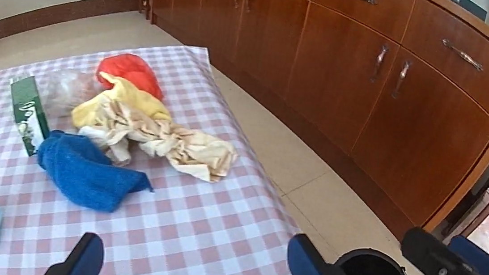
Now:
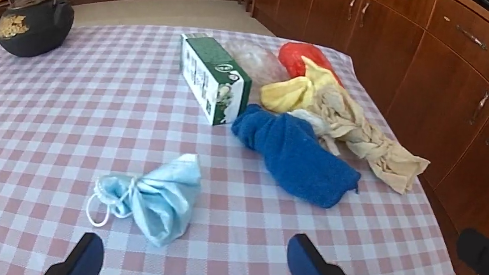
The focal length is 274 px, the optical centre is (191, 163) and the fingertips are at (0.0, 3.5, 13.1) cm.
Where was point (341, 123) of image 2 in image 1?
[116, 130]
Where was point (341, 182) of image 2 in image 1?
[116, 186]
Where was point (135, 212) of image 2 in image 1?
out of view
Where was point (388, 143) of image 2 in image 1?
[179, 135]
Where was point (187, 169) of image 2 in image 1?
out of view
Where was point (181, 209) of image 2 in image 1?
out of view
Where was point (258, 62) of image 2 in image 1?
[65, 89]
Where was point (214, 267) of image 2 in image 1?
[11, 273]
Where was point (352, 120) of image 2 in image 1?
[126, 124]
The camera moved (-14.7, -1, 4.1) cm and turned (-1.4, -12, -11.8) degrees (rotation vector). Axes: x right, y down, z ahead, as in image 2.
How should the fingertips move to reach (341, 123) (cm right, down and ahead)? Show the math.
In image 1: (116, 130)
Lens distortion: too large to triangulate
Depth by eye ≈ 22.1 cm
Right of the camera ≈ 13.6 cm
Down from the camera ≈ -3.7 cm
From the fingertips = (right, down, depth) − fingertips = (13.6, -3.7, 22.1) − (0.0, 3.5, 13.1) = (13.6, -7.2, 9.0) cm
Would closing now pinch that exact spot? no
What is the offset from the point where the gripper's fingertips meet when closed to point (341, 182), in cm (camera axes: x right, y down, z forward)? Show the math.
In image 1: (116, 186)
Lens distortion: too large to triangulate
Depth by eye ≈ 20.8 cm
Right of the camera ≈ 12.7 cm
Down from the camera ≈ 1.6 cm
From the fingertips = (right, down, depth) − fingertips = (12.7, 1.6, 20.8) − (0.0, 3.5, 13.1) = (12.7, -1.9, 7.7) cm
Would closing now pinch that exact spot? no
